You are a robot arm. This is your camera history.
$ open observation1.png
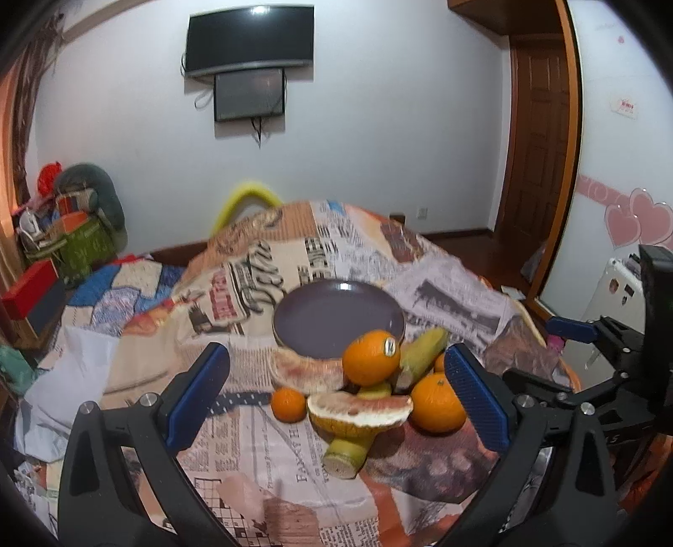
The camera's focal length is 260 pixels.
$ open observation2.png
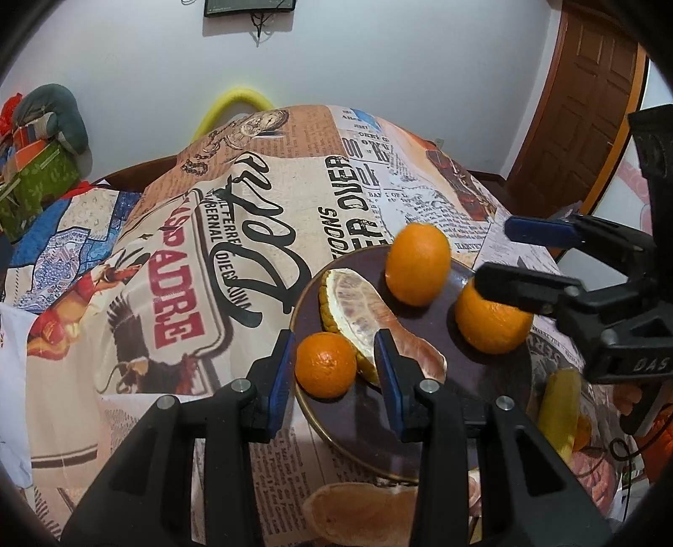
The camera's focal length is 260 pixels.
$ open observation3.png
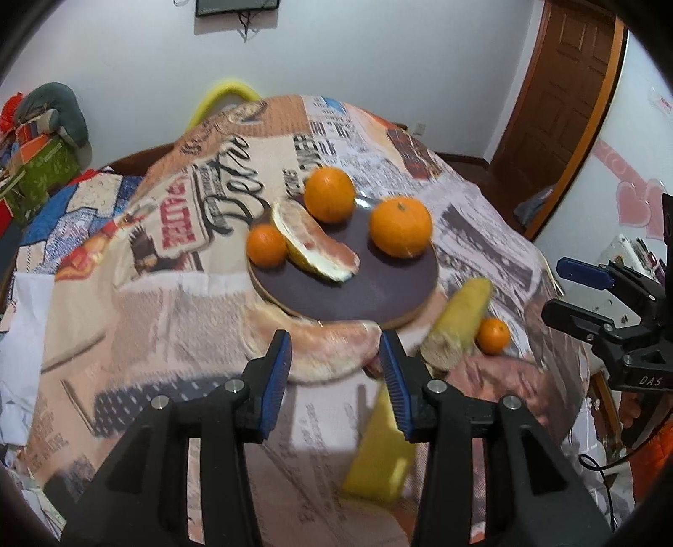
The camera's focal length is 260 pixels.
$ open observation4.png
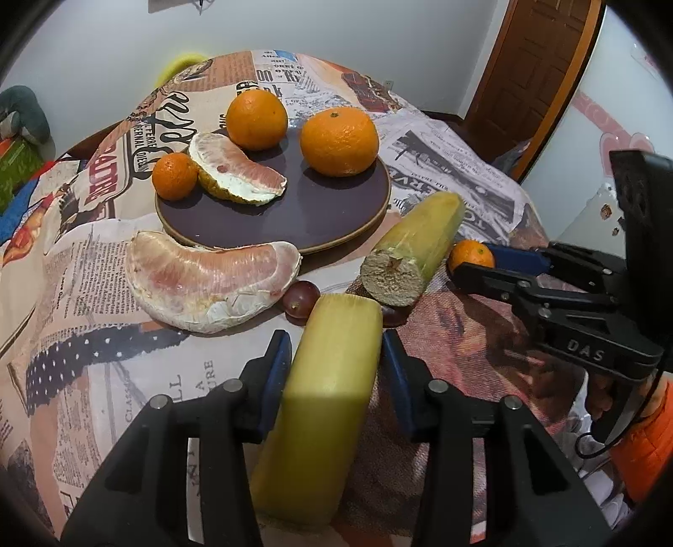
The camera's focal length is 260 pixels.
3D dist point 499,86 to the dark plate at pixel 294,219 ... 223 centimetres
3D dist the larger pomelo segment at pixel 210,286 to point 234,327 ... 3 centimetres
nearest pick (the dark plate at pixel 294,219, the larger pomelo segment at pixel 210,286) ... the larger pomelo segment
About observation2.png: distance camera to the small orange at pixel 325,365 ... 13 centimetres
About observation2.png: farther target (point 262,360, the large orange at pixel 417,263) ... the large orange at pixel 417,263
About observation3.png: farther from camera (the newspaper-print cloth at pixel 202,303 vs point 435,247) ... point 435,247
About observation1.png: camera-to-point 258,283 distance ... 50 centimetres
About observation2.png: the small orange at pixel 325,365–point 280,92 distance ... 133 centimetres
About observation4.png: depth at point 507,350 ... 13 centimetres
